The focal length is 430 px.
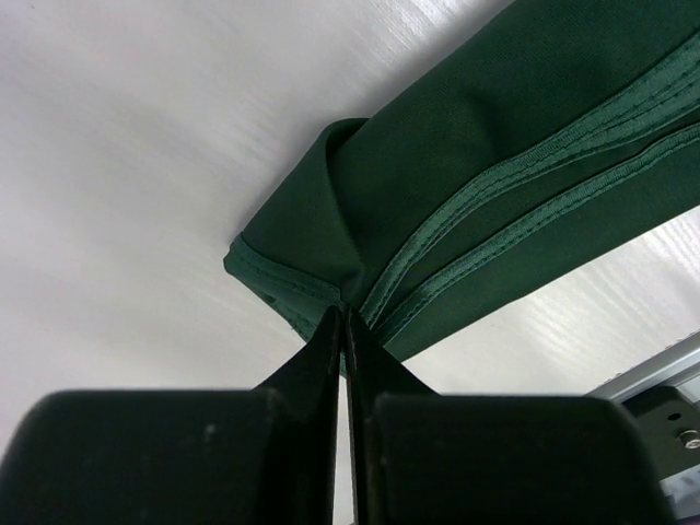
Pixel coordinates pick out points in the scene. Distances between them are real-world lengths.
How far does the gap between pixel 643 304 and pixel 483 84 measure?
0.428ft

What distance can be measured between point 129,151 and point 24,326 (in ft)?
0.35

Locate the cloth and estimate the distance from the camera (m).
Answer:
[491, 163], 0.137 m

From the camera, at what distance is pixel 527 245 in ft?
0.51

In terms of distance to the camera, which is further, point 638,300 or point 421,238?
point 638,300

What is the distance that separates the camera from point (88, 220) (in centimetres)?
16.0

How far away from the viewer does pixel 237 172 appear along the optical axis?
5.91 inches

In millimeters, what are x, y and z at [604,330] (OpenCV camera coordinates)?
(117, 30, 196)

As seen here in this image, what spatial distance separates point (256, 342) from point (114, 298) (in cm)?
6.4

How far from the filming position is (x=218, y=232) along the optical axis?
0.16 m

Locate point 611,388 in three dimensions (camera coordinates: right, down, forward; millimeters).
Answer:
(135, 64, 220)

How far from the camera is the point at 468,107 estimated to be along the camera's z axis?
5.03 inches

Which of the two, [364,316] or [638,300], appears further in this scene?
[638,300]

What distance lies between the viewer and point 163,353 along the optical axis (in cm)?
20.2

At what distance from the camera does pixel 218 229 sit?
163 mm

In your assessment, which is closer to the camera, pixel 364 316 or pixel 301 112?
pixel 301 112

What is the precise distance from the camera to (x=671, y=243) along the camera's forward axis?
0.555 ft

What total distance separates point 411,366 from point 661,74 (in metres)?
0.15
